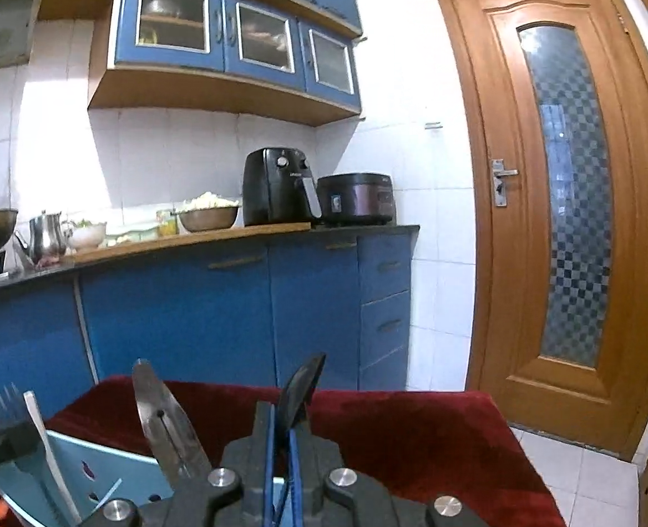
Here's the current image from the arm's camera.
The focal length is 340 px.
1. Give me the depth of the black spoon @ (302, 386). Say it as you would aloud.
Eleven centimetres
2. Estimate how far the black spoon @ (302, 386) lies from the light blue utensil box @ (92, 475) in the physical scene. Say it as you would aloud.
Sixteen centimetres
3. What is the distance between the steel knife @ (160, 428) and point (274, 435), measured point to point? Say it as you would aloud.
Seven centimetres
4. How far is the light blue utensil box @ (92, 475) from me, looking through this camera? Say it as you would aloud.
Fourteen centimetres
